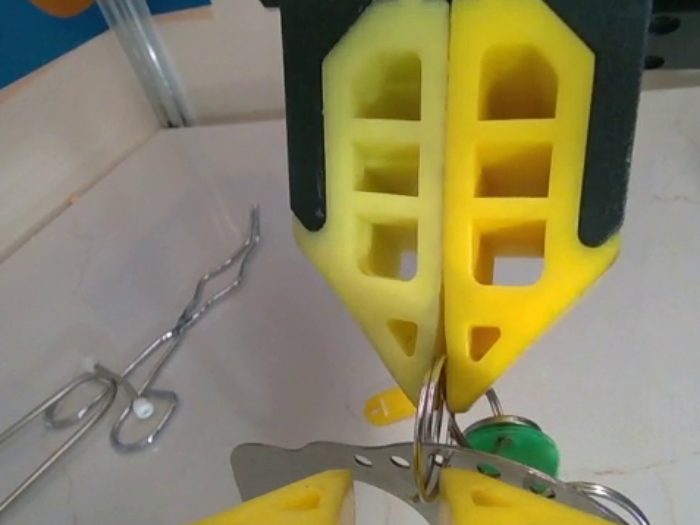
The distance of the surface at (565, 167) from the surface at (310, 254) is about 4.1 centimetres.
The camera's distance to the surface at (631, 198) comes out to 42.4 centimetres.
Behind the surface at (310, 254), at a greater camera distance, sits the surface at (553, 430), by 19.6 centimetres.
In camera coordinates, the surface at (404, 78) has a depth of 8.7 centimetres.
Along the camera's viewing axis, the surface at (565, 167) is 7.8 centimetres out.
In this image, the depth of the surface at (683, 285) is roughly 34.4 centimetres.
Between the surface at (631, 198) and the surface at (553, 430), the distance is 21.9 centimetres.
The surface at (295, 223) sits 9.3 centimetres from the camera.
